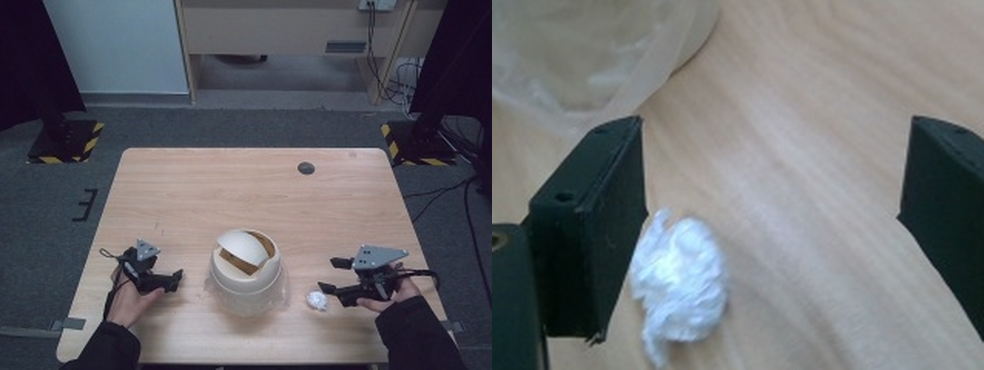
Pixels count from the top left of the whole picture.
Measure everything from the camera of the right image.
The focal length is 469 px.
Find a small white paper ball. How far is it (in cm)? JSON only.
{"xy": [679, 278], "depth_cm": 14.6}
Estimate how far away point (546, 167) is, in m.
0.195
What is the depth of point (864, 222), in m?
0.176
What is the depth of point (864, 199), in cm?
18.2
